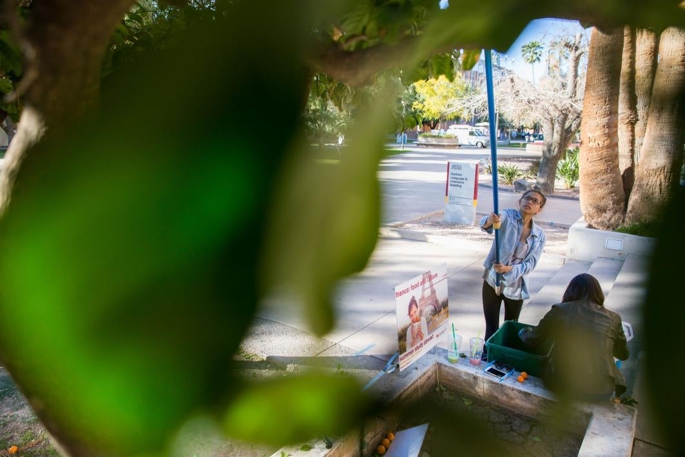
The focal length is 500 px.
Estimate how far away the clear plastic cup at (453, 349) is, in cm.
328.1
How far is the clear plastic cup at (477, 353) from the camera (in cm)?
329.1
